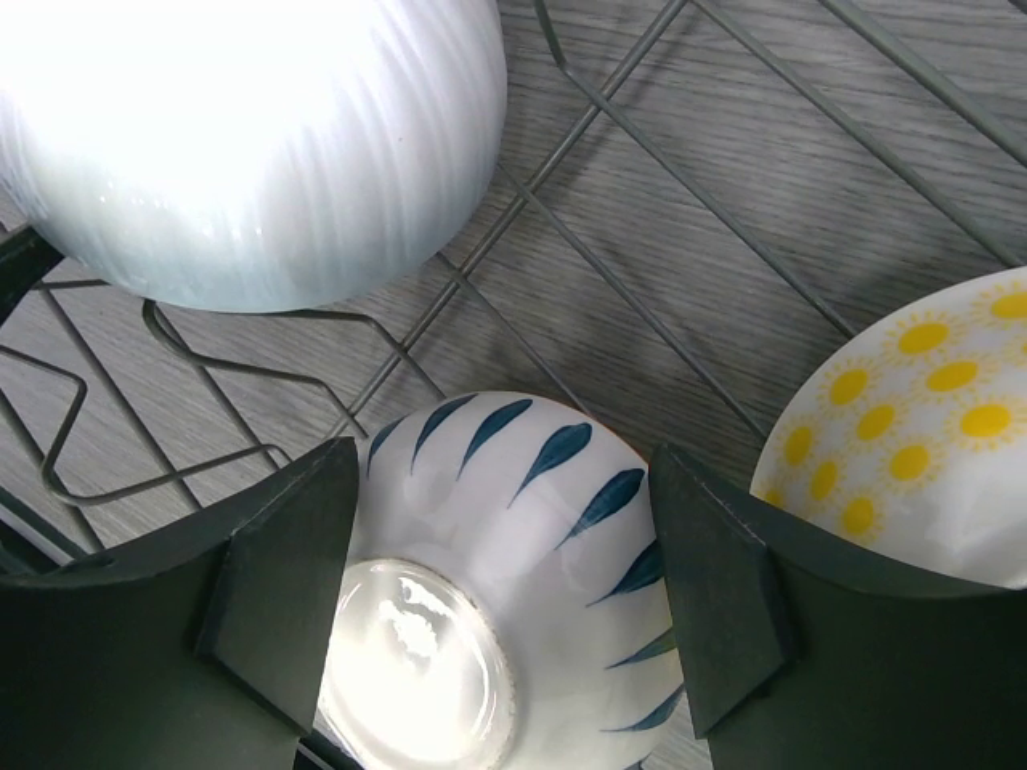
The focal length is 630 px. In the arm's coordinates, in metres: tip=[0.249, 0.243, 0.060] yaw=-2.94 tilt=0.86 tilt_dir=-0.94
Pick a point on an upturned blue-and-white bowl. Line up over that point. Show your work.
Upturned blue-and-white bowl: pixel (530, 514)
Spot straight below the gripper: (504, 460)
Error right in the picture ≈ 0.016 m
Error up in the picture ≈ -0.005 m
Picture right, in the arm's axes = (cos(yaw), sin(yaw)) = (cos(-2.94), sin(-2.94)) = (-0.980, -0.200)
Picture up, in the arm's axes = (-sin(yaw), cos(yaw)) = (0.200, -0.980)
Move = error right × picture right + error up × picture up = 0.016 × (-0.980, -0.200) + (-0.005) × (0.200, -0.980) = (-0.017, 0.002) m
New position = tip + move = (0.249, 0.243) + (-0.017, 0.002) = (0.232, 0.245) m
Distance to move = √((-0.017)² + 0.002²) = 0.017 m
Lined up to begin with (within 0.02 m)? 0.017 < 0.02, so yes
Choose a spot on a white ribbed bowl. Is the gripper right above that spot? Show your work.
White ribbed bowl: pixel (243, 145)
Spot straight below the gripper: (504, 460)
Error right in the picture ≈ -0.025 m
Error up in the picture ≈ 0.064 m
Picture right, in the arm's axes = (cos(yaw), sin(yaw)) = (cos(-2.94), sin(-2.94)) = (-0.980, -0.200)
Picture up, in the arm's axes = (-sin(yaw), cos(yaw)) = (0.200, -0.980)
Move = error right × picture right + error up × picture up = -0.025 × (-0.980, -0.200) + 0.064 × (0.200, -0.980) = (0.037, -0.058) m
New position = tip + move = (0.249, 0.243) + (0.037, -0.058) = (0.286, 0.185) m
Distance to move = √(0.037² + (-0.058)²) = 0.069 m
Lined up (within 0.02 m)? 0.069 ≥ 0.02, so no
